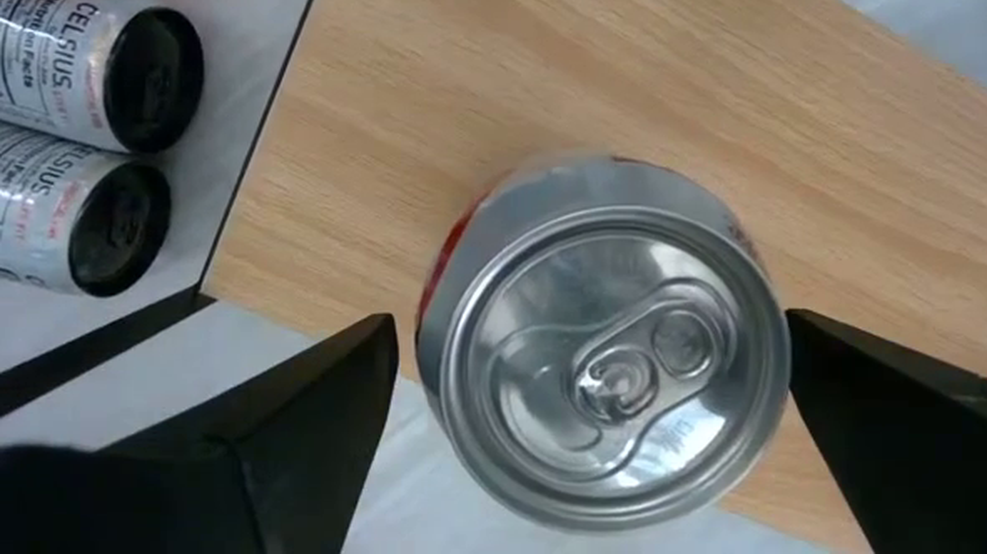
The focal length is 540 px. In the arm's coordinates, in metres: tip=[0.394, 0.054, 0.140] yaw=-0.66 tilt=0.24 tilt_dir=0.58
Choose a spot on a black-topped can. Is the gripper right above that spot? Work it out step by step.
Black-topped can: pixel (102, 55)
Going straight down, the gripper lands at: (587, 347)
Error right in the picture ≈ -0.141 m
Error up in the picture ≈ 0.073 m
Picture right, in the arm's axes = (cos(yaw), sin(yaw)) = (cos(-0.66), sin(-0.66)) = (0.790, -0.613)
Picture up, in the arm's axes = (-sin(yaw), cos(yaw)) = (0.613, 0.790)
Move = error right * picture right + error up * picture up = -0.141 * (0.790, -0.613) + 0.073 * (0.613, 0.790) = (-0.067, 0.144) m
Target = tip + move = (0.394, 0.054) + (-0.067, 0.144) = (0.327, 0.198) m
Length of the move = sqrt((-0.067)^2 + 0.144^2) = 0.159 m
Lined up (within 0.02 m)? 0.159 >= 0.02, so no
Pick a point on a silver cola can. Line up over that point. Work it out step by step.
Silver cola can: pixel (603, 339)
Going straight down, the gripper lands at: (587, 347)
Error right in the picture ≈ -0.001 m
Error up in the picture ≈ 0.007 m
Picture right, in the arm's axes = (cos(yaw), sin(yaw)) = (cos(-0.66), sin(-0.66)) = (0.790, -0.613)
Picture up, in the arm's axes = (-sin(yaw), cos(yaw)) = (0.613, 0.790)
Move = error right * picture right + error up * picture up = -0.001 * (0.790, -0.613) + 0.007 * (0.613, 0.790) = (0.004, 0.006) m
Target = tip + move = (0.394, 0.054) + (0.004, 0.006) = (0.398, 0.060) m
Length of the move = sqrt(0.004^2 + 0.006^2) = 0.007 m
Lined up to begin with (within 0.02 m)? 0.007 < 0.02, so yes
